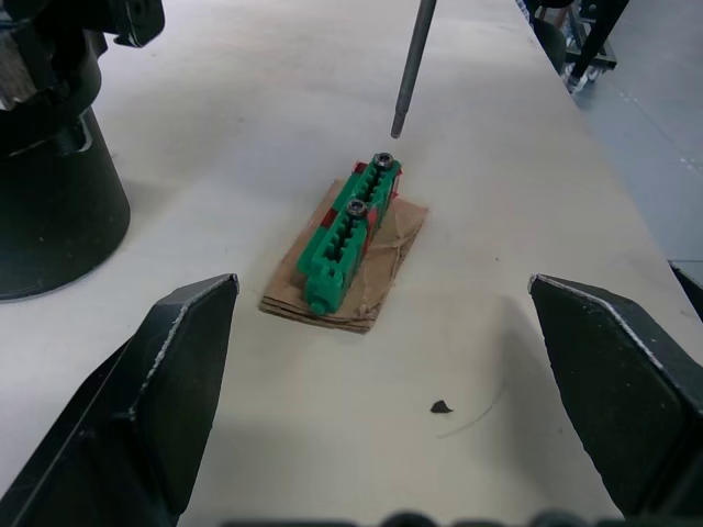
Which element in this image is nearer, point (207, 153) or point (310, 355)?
point (310, 355)

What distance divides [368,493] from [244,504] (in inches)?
0.88

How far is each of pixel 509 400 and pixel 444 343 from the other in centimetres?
1.8

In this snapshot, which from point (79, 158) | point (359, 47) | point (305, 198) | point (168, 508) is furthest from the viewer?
point (359, 47)

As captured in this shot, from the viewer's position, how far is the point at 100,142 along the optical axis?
0.329 feet

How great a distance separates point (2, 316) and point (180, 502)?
0.209 ft

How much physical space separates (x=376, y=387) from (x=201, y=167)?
87 mm

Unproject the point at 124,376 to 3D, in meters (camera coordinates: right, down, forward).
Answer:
(-0.033, 0.017, 0.062)

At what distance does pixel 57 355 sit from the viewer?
0.299 ft

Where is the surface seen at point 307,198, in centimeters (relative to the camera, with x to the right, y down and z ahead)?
(-1.3, -1.9, 12.9)

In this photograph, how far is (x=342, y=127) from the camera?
0.505 ft

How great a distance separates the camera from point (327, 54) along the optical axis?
190mm

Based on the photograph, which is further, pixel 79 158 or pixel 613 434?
pixel 79 158

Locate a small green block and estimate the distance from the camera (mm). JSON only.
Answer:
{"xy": [348, 234], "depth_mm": 106}

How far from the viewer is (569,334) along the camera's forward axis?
8.3cm

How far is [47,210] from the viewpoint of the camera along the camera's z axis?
9.0 cm

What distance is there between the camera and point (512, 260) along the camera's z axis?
4.68 inches

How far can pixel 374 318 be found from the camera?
0.332 ft
